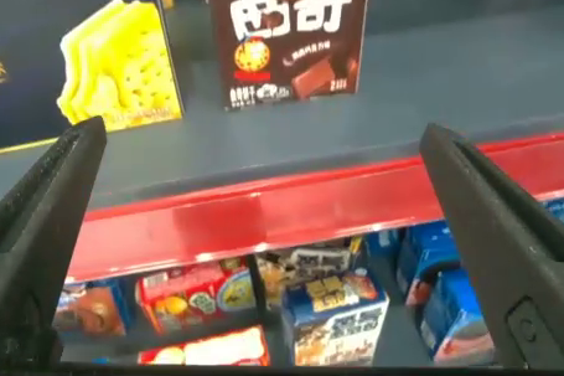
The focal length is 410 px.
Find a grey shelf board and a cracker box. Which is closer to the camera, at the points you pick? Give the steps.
Grey shelf board: at (496, 58), depth ≈ 30.1 cm
Cracker box: at (336, 303), depth ≈ 44.2 cm
Depths: 30.1 < 44.2
Answer: grey shelf board
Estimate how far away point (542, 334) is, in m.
0.08
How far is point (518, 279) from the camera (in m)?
0.08
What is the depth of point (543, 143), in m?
0.24
